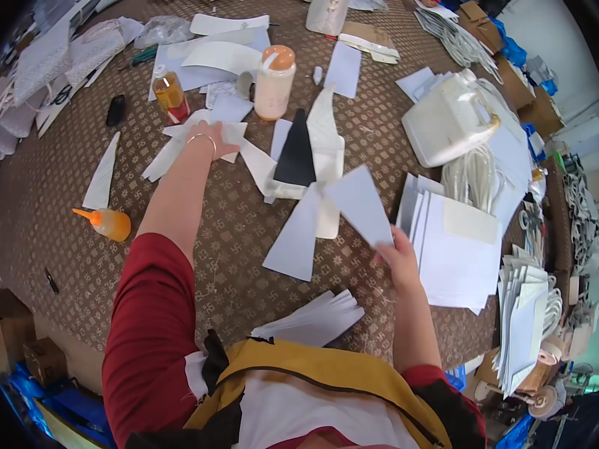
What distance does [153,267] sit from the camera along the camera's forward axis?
0.670 ft

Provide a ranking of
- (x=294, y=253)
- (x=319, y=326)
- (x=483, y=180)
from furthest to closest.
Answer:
(x=483, y=180) > (x=294, y=253) > (x=319, y=326)

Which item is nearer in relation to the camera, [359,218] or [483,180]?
[359,218]

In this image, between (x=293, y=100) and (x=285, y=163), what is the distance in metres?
0.210

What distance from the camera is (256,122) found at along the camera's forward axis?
545mm

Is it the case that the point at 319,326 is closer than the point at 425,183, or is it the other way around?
the point at 319,326

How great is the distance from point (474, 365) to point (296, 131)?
209.2 cm

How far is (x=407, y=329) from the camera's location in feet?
1.178

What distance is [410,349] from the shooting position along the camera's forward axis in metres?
0.340

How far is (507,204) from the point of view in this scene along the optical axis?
2.095 ft

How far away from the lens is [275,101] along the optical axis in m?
0.477

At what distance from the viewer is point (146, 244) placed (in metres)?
0.222

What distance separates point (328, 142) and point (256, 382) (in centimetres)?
54.1

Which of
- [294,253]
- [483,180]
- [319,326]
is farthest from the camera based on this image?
[483,180]

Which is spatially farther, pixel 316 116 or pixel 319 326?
pixel 316 116

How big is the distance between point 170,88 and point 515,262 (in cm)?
122.6

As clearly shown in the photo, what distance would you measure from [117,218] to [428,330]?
648 mm

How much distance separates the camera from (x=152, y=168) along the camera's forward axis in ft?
1.555

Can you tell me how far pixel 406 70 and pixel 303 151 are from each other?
0.621 m

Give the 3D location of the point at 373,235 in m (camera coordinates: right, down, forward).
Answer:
(0.152, 0.023, 0.455)

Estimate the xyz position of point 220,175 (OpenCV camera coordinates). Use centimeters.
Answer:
(-18.7, -11.4, 51.0)

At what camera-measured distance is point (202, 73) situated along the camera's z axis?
1.747 ft

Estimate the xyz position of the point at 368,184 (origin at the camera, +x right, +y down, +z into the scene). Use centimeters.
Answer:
(14.7, -8.7, 47.4)
